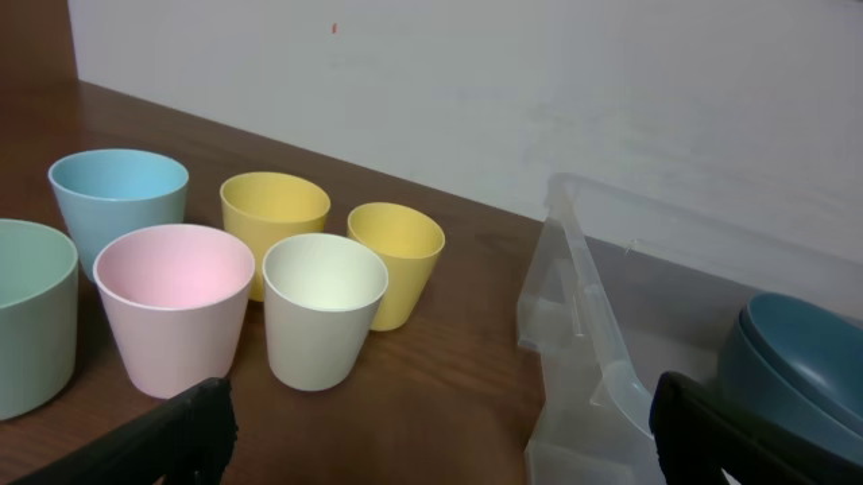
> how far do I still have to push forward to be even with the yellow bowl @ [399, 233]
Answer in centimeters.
26.2 cm.
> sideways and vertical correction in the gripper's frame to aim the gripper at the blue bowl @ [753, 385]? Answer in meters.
Right: 0.240 m / down: 0.168 m.
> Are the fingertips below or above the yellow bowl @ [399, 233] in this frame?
Below.
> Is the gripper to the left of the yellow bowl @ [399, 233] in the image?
No.
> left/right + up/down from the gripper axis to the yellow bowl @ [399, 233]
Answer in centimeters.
Left: 2.9 cm / down: 8.2 cm.
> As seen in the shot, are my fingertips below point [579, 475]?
No.
